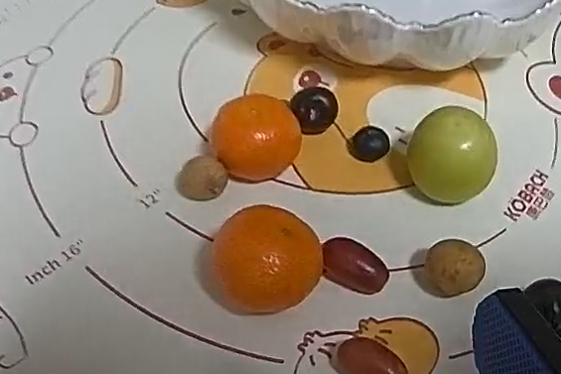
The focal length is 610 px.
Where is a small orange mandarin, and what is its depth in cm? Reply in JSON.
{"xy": [255, 136], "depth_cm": 30.1}
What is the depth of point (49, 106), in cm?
36.7
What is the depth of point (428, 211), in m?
0.30
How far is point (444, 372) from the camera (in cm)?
23.4
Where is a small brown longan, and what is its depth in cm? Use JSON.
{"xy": [203, 178], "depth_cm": 29.9}
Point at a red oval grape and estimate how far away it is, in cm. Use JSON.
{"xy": [354, 262], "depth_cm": 26.1}
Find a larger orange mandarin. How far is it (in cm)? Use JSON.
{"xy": [267, 257], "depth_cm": 24.0}
